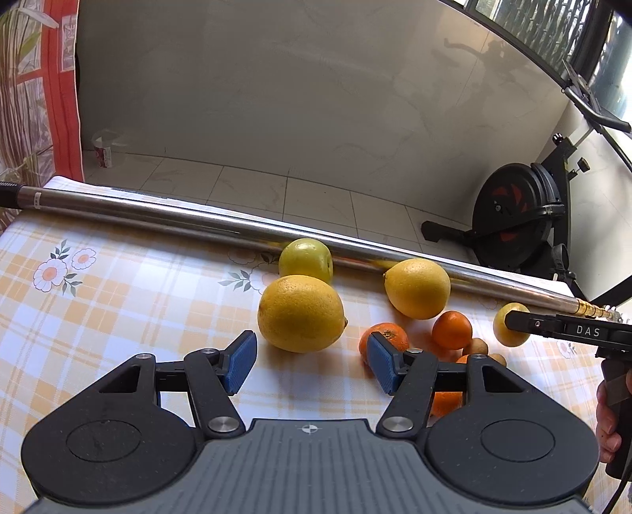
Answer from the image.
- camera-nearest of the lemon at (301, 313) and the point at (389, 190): the lemon at (301, 313)
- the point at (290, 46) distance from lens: 34.5 inches
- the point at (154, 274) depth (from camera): 9.0 inches
